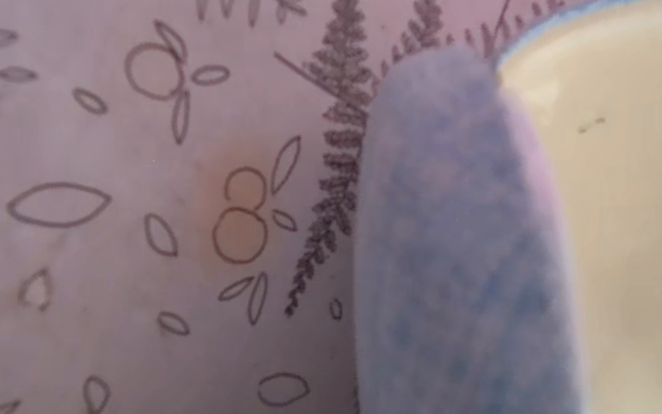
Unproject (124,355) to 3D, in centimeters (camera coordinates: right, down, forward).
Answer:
(-2.8, 1.9, 7.2)

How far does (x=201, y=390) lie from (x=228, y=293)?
0.047 feet

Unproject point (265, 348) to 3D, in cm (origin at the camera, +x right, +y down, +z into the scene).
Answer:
(-1.1, 2.1, 8.6)

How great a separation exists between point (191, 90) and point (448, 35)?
0.050m

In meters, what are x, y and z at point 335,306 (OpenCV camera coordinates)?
(0.001, 0.016, 0.093)

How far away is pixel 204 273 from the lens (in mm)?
77

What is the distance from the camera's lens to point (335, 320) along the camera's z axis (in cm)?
9.4

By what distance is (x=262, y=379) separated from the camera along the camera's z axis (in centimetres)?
8.7

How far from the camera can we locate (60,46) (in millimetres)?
61

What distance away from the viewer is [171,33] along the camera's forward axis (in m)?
0.068

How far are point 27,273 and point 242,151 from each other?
3.1 centimetres

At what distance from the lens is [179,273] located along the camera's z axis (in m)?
0.075

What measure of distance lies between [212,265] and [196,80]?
24 millimetres

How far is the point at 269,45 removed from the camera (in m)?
0.077

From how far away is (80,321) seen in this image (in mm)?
68

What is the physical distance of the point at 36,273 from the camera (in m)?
0.064

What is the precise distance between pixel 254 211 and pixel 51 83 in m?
0.031

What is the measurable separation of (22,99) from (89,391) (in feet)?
0.116
